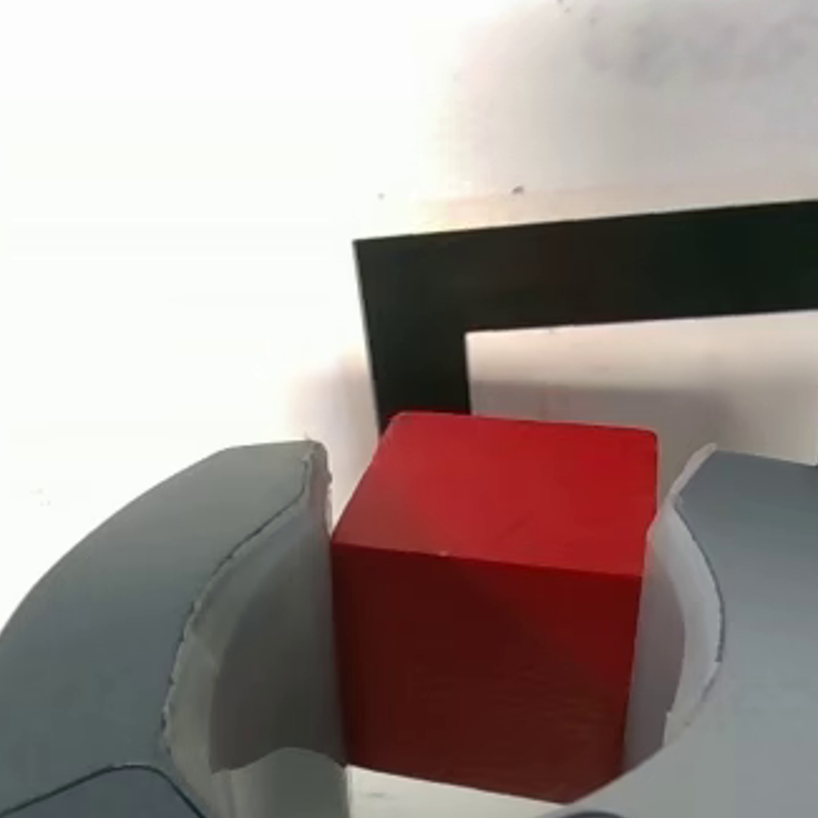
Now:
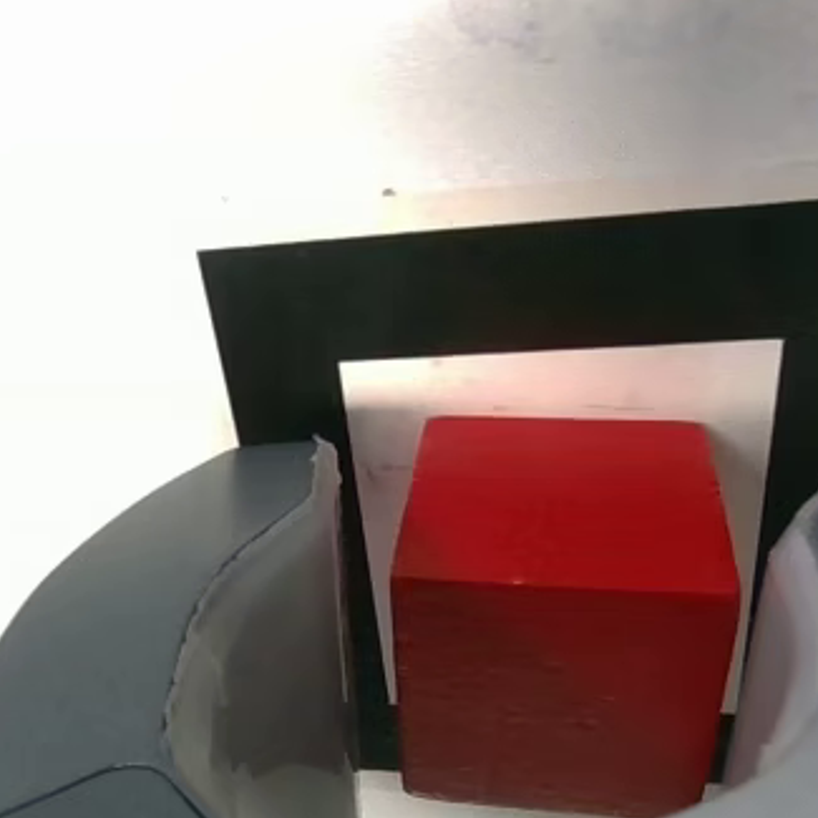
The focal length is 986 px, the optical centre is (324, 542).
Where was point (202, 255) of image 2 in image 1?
[357, 243]
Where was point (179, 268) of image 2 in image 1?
[340, 256]
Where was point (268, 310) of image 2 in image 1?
[409, 290]
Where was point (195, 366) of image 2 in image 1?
[341, 337]
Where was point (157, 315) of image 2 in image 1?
[312, 294]
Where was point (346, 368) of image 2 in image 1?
[472, 338]
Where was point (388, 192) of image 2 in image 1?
[518, 190]
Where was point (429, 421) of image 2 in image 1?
[540, 382]
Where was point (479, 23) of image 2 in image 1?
[600, 55]
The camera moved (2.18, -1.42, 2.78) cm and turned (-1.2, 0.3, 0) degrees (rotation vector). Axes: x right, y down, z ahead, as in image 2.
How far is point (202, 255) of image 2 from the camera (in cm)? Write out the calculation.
Same point in image 1: (357, 243)
Lens distortion: small
Corrected for the turn = (357, 243) rotated by (1.2, -0.3, 0) degrees = (352, 220)
Parallax in x = 352 − 202 = 150 px
Pixels from centre = 352 − 324 = 28 px
Depth = (focal length × move right − pixels from centre × move ahead) / parallax = (986 × 2.18 − 28 × 2.78) / 150 = (2149.48 − 77.84) / 150 = 2071.64 / 150 = 13.8 cm
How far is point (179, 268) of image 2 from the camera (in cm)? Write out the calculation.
Same point in image 1: (340, 256)
Lens distortion: small
Corrected for the turn = (340, 256) rotated by (1.2, -0.3, 0) degrees = (335, 233)
Parallax in x = 335 − 179 = 156 px
Pixels from centre = 335 − 324 = 11 px
Depth = (focal length × move right − pixels from centre × move ahead) / parallax = (986 × 2.18 − 11 × 2.78) / 156 = (2149.48 − 30.58) / 156 = 2118.9 / 156 = 13.6 cm
